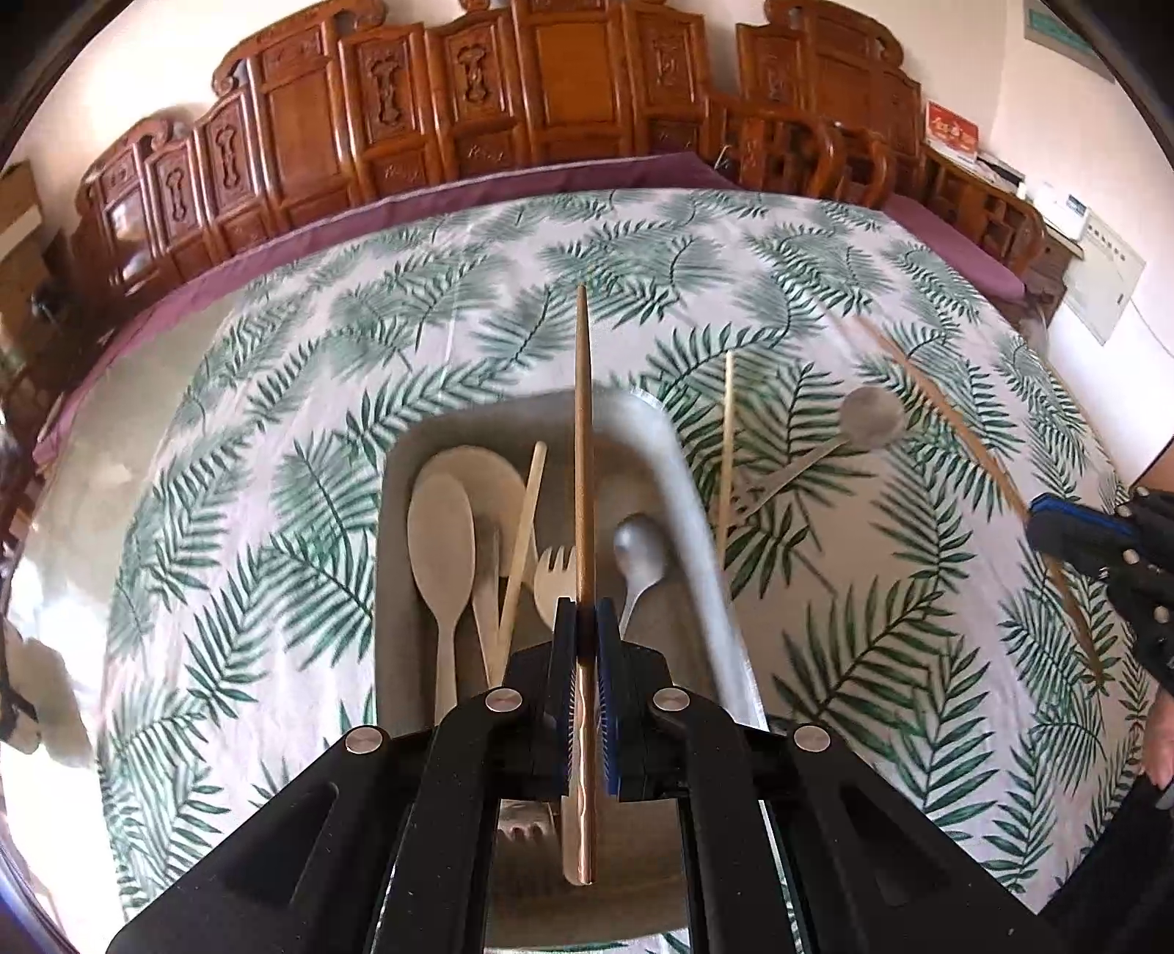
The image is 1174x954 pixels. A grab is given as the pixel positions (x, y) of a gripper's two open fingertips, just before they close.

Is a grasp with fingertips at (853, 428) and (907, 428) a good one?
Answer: Yes

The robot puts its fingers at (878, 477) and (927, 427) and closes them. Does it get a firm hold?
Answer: No

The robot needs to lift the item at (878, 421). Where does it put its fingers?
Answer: [[839, 374], [903, 477]]

